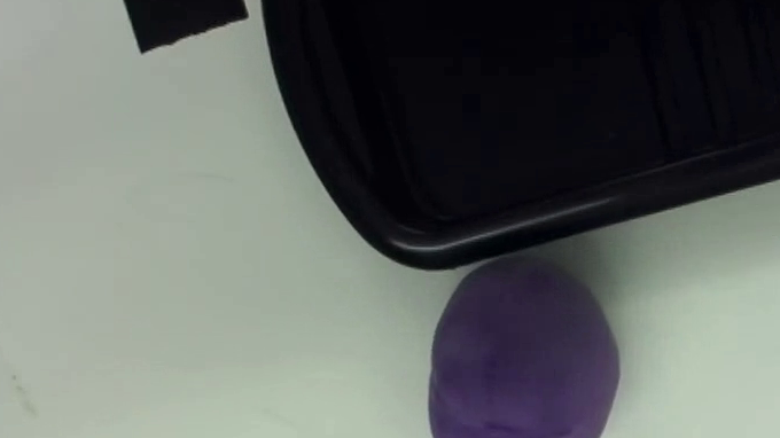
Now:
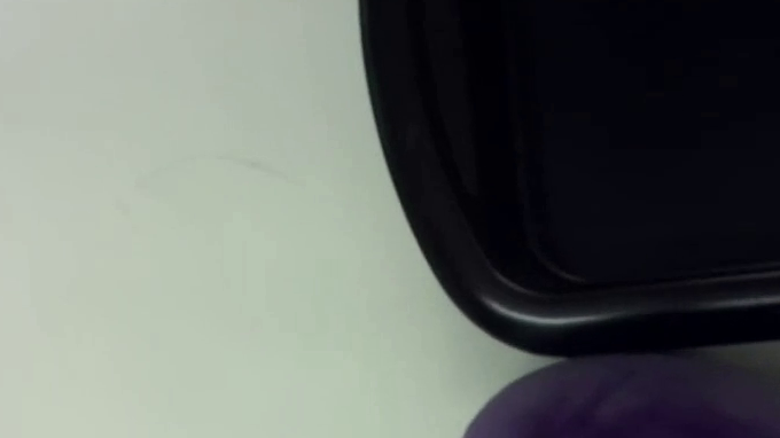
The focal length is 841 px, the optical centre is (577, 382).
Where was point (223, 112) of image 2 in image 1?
[179, 143]
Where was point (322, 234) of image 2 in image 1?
[270, 217]
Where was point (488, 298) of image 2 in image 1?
[394, 240]
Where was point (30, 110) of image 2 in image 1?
[26, 162]
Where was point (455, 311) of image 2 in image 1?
[374, 252]
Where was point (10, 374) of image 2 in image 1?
[50, 361]
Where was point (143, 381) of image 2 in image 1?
[157, 345]
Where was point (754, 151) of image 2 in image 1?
[546, 117]
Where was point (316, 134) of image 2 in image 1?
[251, 148]
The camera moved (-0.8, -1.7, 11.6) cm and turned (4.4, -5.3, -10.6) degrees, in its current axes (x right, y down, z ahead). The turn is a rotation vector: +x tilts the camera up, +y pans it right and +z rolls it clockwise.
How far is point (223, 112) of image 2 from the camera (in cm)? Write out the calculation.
In image 1: (179, 143)
Lens distortion: small
Without the rotation = (179, 143) rotated by (-4.4, 5.3, 10.6) degrees = (319, 160)
Disparity in x = 319 - 223 = 96 px
Pixels from centre = 319 - 577 = -258 px
Depth = (focal length · move right - pixels from centre · move ahead) / disparity = (841 · (-0.8) - (-258) · 11.6) / 96 = (-672.8 - (-2992.8)) / 96 = 2320 / 96 = 24.2 cm
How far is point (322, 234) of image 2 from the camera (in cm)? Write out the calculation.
In image 1: (270, 217)
Lens distortion: small
Without the rotation = (270, 217) rotated by (-4.4, 5.3, 10.6) degrees = (387, 242)
Disparity in x = 387 - 322 = 65 px
Pixels from centre = 387 - 577 = -190 px
Depth = (focal length · move right - pixels from centre · move ahead) / disparity = (841 · (-0.8) - (-190) · 11.6) / 65 = (-672.8 - (-2204)) / 65 = 1531.2 / 65 = 23.6 cm
